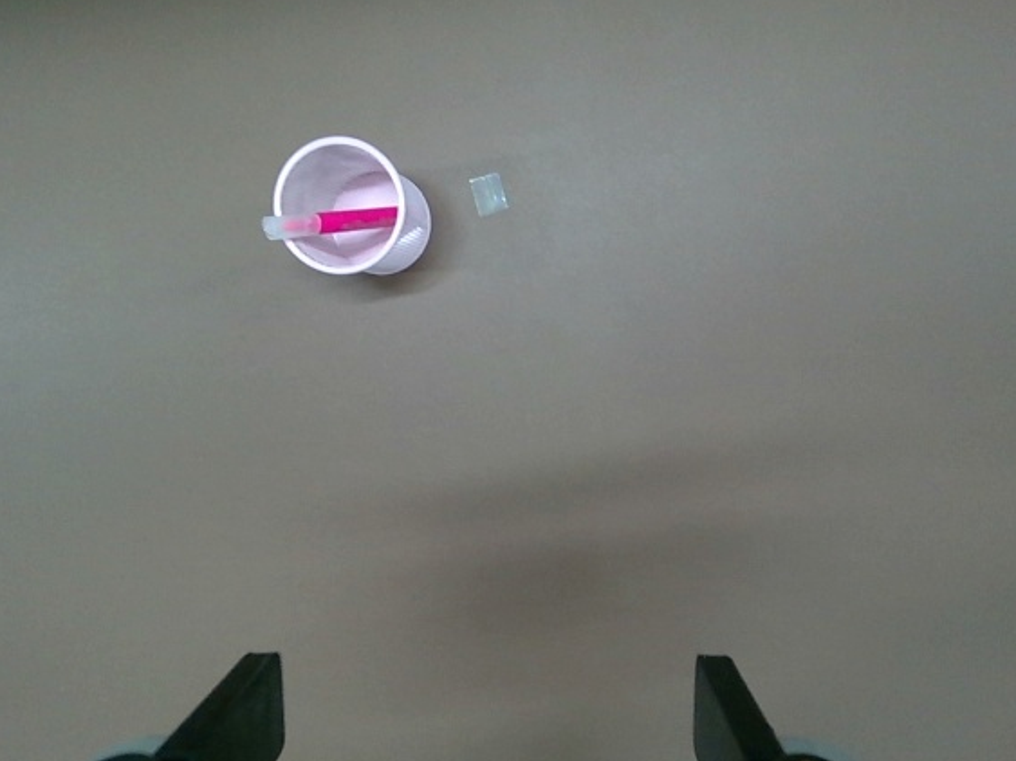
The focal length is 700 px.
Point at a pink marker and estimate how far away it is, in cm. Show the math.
Location: (352, 219)
Edge pixels: (264, 229), (395, 217)
Apparent size = √((395 - 264)² + (229 - 217)²) = 132 px
True size ≈ 9.0 cm
Depth = focal length · true size / apparent size = 700 · 9.0 / 132 = 47.7 cm
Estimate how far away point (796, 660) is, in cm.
59.1
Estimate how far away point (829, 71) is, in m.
0.514
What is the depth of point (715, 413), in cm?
56.0
